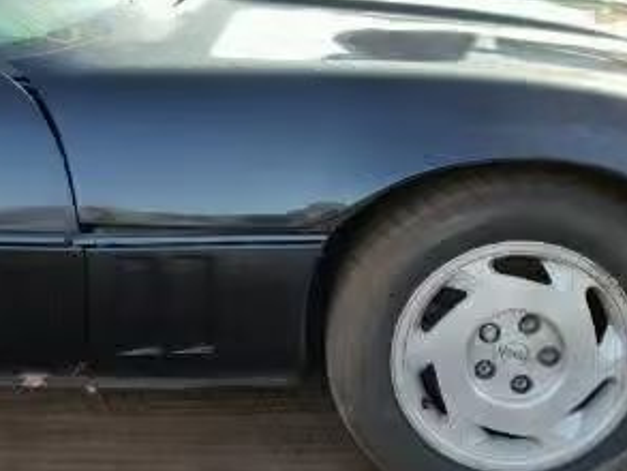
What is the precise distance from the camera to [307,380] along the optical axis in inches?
115

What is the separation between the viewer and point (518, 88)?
107 inches

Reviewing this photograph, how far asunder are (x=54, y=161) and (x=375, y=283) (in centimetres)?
63

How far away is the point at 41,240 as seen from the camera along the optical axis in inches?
106

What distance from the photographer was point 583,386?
9.25 feet

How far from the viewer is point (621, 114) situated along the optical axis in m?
2.69

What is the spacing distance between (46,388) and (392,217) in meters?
0.93

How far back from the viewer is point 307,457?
10.2 feet

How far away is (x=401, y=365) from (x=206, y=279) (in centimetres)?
40

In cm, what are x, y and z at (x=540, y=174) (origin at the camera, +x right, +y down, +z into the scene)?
(42, -11, 270)

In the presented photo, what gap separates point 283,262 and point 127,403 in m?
0.80

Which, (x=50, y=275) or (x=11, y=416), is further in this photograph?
(x=11, y=416)

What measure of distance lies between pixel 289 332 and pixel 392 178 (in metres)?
0.37

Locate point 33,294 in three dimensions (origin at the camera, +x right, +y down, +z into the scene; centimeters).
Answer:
(-52, 11, 275)

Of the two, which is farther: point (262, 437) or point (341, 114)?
point (262, 437)

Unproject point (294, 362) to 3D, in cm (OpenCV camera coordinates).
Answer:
(-4, 25, 284)

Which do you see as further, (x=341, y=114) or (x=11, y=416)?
(x=11, y=416)

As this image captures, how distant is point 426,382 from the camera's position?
283cm

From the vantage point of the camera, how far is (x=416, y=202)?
2.71 meters

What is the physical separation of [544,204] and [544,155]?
0.31 feet

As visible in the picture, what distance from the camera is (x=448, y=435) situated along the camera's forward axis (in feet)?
9.35
